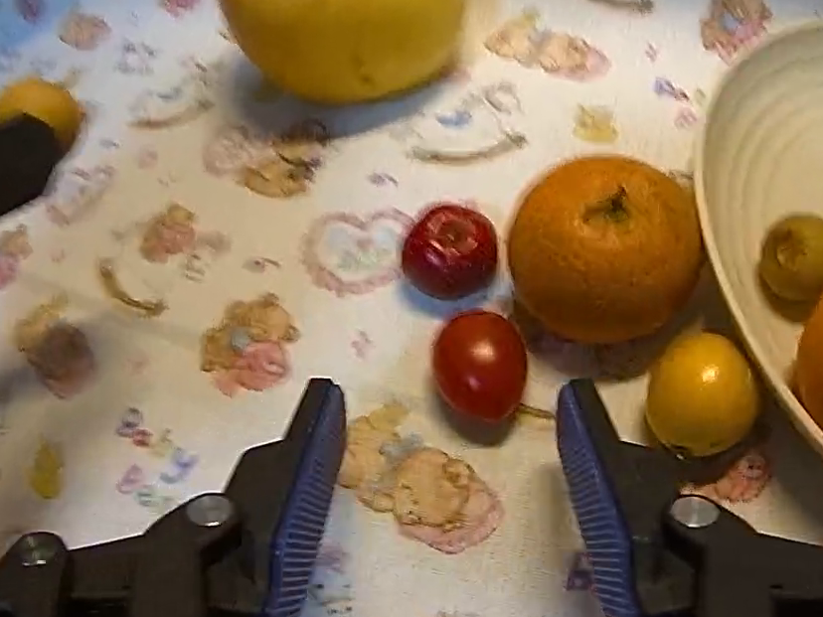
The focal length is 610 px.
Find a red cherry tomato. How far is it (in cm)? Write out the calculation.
Pixel: (479, 365)
Edges: (480, 309), (480, 424)
Size in the image = 424 − 309 = 115 px
True size ≈ 2.8 cm
Depth = focal length × true size ÷ size in the image = 610 × 2.8 ÷ 115 = 14.9 cm
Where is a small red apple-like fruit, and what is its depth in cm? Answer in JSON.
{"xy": [449, 250], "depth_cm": 16.1}
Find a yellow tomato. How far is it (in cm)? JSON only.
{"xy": [703, 392], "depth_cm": 12.4}
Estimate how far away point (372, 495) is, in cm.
14.2
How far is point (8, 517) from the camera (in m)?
0.140
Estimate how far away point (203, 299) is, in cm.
18.2
